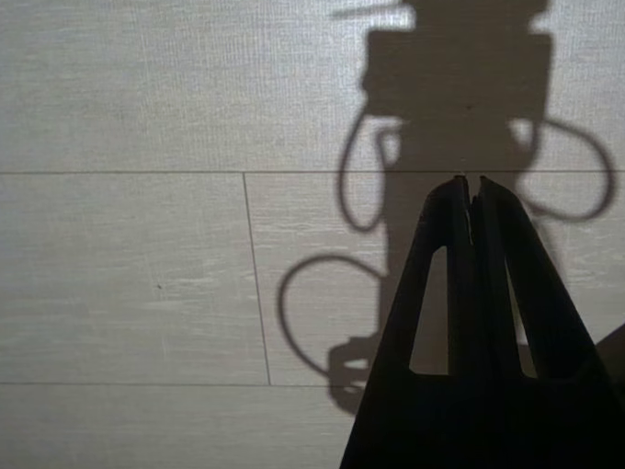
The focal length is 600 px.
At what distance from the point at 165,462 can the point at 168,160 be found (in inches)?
11.82

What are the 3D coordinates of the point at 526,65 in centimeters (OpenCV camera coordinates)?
(14.8, -11.8, 39.5)

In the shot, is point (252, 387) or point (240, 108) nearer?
point (240, 108)

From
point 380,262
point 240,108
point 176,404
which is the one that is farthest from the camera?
point 176,404

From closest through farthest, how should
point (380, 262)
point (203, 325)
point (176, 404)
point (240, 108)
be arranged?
point (240, 108) < point (380, 262) < point (203, 325) < point (176, 404)

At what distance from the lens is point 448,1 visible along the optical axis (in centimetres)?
38.8

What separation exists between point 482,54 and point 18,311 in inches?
17.15

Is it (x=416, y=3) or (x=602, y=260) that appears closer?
(x=416, y=3)

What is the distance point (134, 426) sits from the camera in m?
0.585

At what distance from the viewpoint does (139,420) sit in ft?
1.906

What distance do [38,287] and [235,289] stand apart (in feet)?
0.544

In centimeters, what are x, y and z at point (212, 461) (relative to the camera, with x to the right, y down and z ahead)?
(-9.1, 21.3, 58.8)

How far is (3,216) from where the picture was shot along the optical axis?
51.6 cm

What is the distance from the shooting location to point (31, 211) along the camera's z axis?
0.509 m

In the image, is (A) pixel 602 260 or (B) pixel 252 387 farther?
(B) pixel 252 387

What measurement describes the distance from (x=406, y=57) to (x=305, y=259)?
17.7cm

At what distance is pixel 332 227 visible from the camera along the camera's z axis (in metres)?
0.469

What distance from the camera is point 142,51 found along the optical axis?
1.443 feet

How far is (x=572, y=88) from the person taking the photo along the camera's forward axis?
0.396 m

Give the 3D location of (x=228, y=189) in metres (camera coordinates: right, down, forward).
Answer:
(-0.062, -0.034, 0.472)

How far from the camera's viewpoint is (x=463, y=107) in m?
0.415

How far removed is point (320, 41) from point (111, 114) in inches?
6.44

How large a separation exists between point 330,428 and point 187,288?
0.180m
